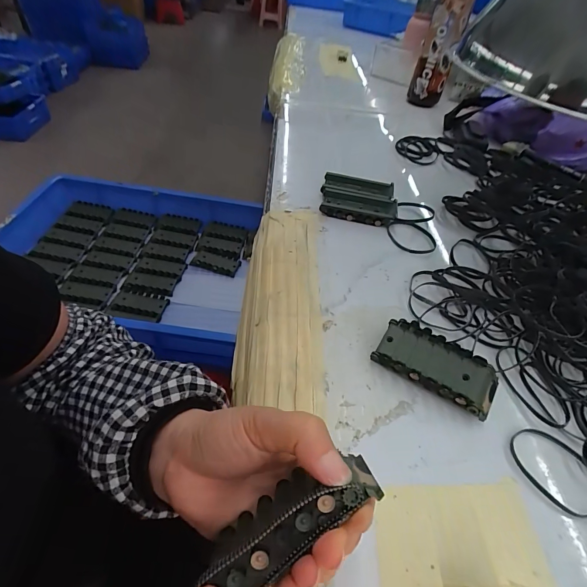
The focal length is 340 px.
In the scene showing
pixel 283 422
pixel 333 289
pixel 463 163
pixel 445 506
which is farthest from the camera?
pixel 463 163

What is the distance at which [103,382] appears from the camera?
0.837 feet

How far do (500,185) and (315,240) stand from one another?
338 mm

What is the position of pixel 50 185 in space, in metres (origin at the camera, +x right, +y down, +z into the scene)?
(-0.512, -0.228, 0.708)

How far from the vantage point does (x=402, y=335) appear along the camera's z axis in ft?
0.98

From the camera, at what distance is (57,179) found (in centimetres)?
70.6

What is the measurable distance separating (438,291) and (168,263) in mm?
513

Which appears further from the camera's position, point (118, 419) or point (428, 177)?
point (428, 177)

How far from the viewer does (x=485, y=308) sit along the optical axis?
1.147ft

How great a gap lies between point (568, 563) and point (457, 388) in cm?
11.9

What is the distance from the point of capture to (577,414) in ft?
0.91

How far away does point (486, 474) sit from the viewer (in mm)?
245

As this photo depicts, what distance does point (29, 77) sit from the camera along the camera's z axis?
6.800 ft

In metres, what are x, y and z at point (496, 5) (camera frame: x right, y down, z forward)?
(0.191, -0.271, 0.315)

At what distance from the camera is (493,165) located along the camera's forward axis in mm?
587

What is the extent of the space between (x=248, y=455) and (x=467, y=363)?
0.20m

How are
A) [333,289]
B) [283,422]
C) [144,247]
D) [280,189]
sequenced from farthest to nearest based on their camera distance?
[144,247], [280,189], [333,289], [283,422]

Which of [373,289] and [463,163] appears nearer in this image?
[373,289]

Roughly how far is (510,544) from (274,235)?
34.0cm

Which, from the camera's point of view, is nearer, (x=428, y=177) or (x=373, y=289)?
(x=373, y=289)

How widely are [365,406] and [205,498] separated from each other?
0.456 feet

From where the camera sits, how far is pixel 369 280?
0.37 meters

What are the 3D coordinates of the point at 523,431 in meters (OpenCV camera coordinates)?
(0.183, 0.110, 0.267)
